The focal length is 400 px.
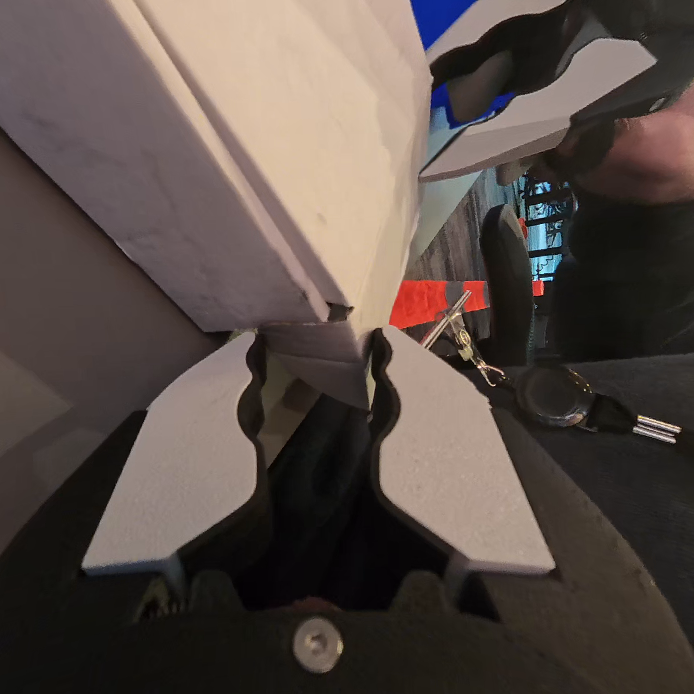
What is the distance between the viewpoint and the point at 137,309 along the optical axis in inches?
4.77

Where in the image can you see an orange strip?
(425, 308)

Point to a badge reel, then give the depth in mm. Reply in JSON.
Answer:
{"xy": [555, 398], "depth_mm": 211}

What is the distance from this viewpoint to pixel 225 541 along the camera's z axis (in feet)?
0.211

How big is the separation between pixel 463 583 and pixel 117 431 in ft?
0.238

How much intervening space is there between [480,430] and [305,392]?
11.9 centimetres

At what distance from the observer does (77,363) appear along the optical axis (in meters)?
0.104

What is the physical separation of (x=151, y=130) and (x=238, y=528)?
0.240 ft

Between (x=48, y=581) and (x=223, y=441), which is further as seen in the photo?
(x=223, y=441)

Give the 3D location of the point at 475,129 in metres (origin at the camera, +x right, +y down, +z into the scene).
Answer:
(0.057, -0.097, 0.191)

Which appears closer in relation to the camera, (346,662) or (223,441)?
(346,662)

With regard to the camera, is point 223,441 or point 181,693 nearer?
point 181,693

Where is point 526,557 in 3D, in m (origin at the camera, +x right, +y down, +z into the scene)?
(0.028, 0.033, 0.063)

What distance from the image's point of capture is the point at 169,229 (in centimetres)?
9.5

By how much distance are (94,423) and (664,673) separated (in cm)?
12.6

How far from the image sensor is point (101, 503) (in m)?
0.066

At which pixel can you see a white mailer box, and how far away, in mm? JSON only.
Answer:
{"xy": [203, 97], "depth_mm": 71}

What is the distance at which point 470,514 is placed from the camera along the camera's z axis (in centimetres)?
6.9

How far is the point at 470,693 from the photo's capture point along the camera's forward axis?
4.4 centimetres

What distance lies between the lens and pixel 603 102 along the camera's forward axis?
185 millimetres
